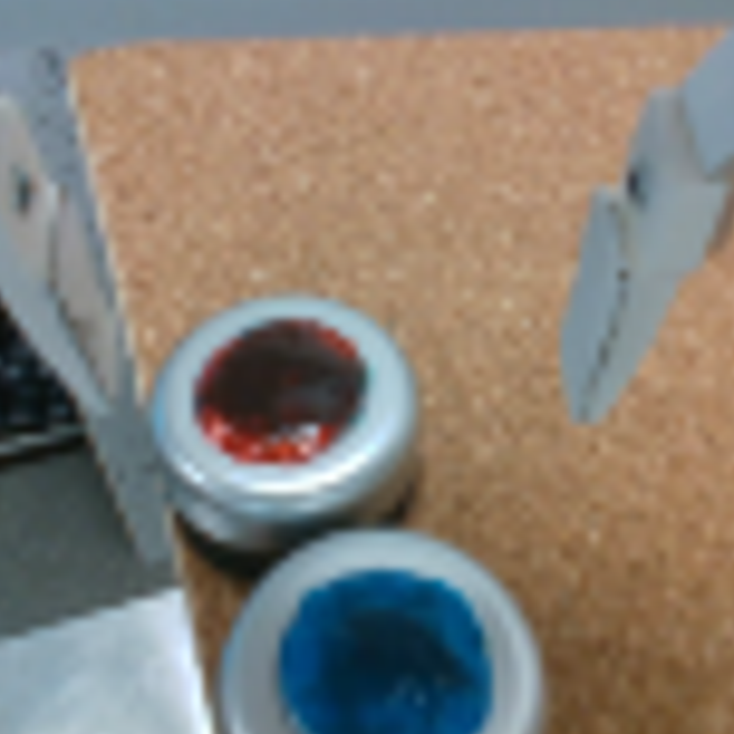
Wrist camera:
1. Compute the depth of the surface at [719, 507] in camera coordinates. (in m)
Approximately 0.273m.
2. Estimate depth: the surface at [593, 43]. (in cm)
That's 39.9cm.
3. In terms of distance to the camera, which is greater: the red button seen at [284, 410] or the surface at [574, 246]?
Farther: the surface at [574, 246]
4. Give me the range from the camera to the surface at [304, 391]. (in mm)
The camera is 248mm from the surface at [304, 391].
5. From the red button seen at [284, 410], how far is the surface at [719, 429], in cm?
Around 12.7cm.
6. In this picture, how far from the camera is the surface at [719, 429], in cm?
It's 28.8cm away.
